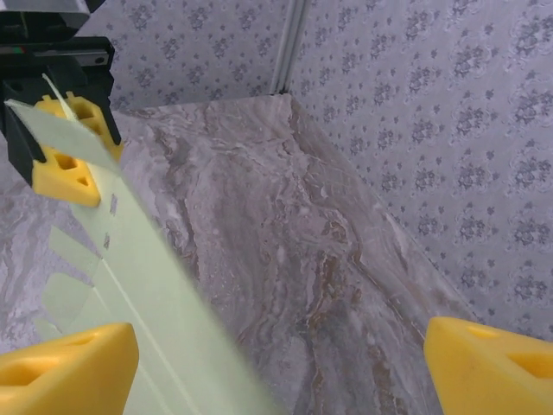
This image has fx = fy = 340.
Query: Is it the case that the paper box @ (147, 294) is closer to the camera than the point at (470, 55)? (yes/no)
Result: Yes.
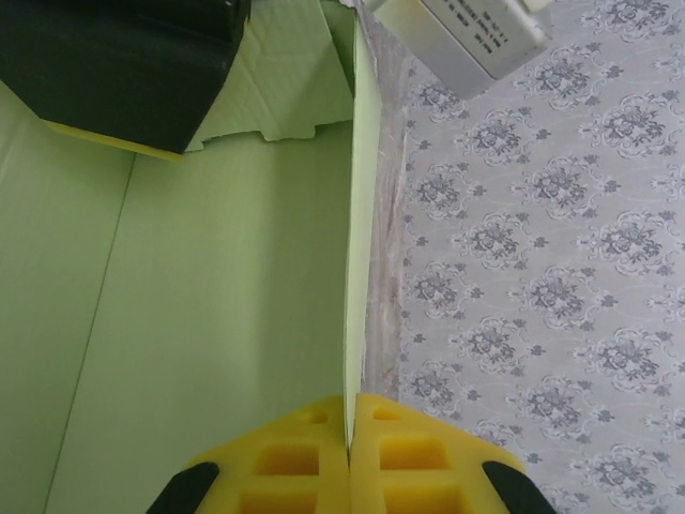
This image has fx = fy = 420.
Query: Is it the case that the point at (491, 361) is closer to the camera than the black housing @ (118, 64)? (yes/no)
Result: No.
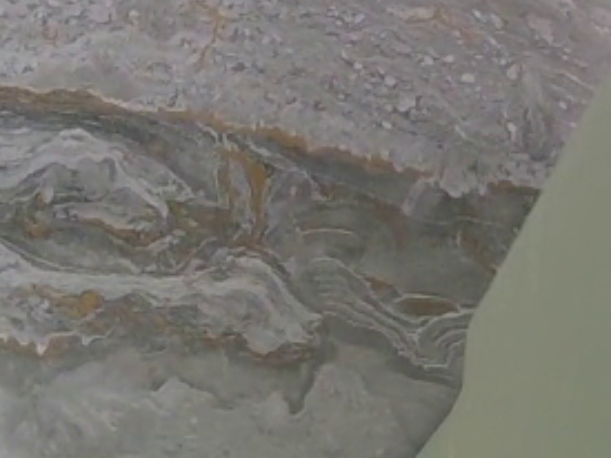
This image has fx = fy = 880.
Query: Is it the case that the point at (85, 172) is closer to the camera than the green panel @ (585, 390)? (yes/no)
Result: No.
